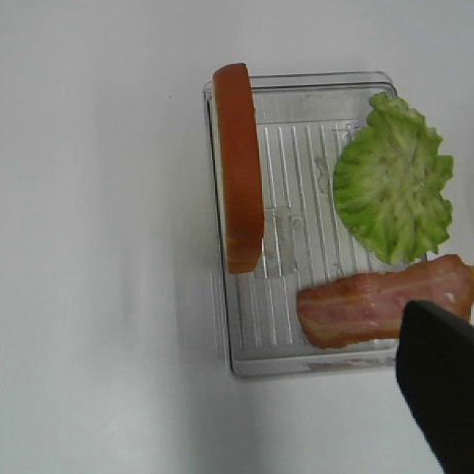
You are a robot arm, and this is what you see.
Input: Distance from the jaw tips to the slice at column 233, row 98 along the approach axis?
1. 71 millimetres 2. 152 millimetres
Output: 2
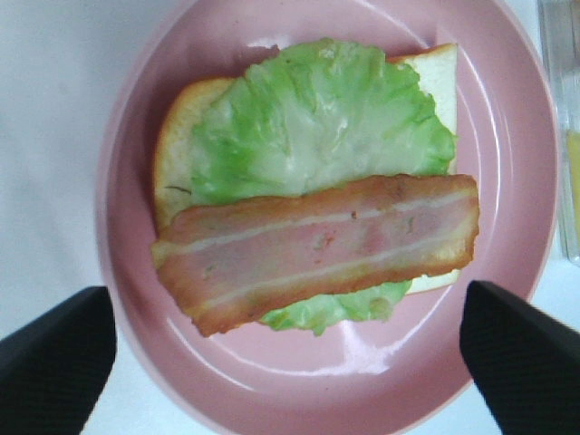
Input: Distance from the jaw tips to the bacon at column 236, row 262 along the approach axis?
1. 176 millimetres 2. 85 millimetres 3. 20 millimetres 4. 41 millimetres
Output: 4
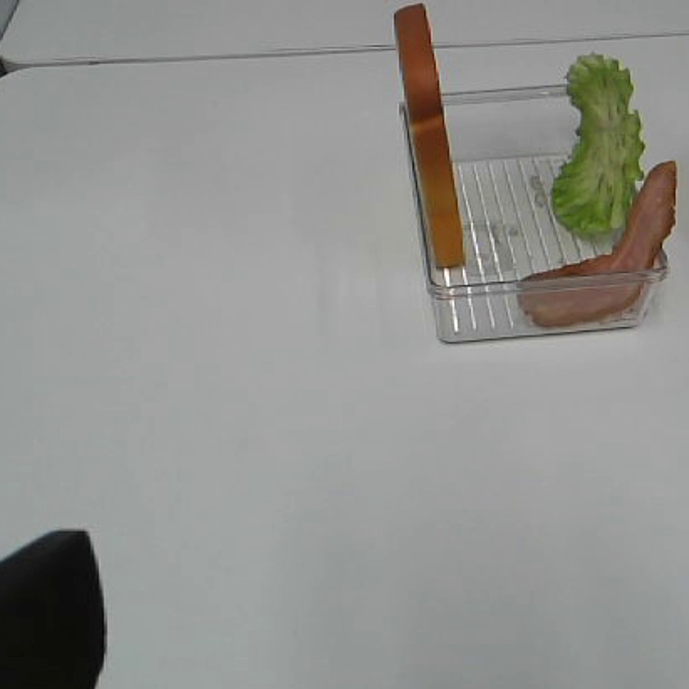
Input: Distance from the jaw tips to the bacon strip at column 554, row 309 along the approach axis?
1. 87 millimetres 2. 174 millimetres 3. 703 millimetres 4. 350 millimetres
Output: 4
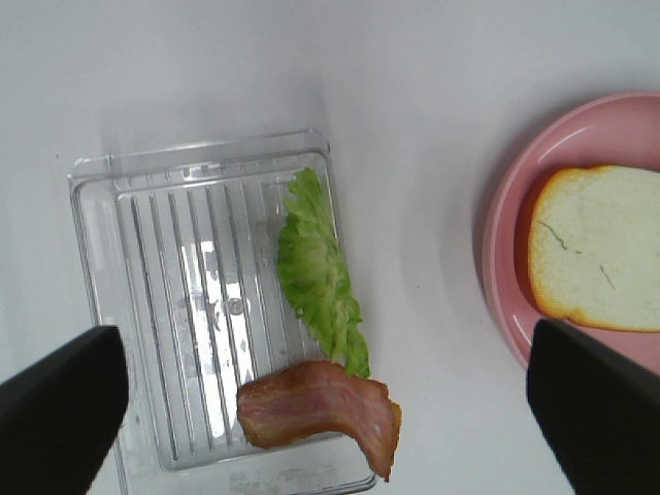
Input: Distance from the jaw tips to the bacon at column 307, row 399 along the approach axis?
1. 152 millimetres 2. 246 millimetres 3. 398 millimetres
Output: 1
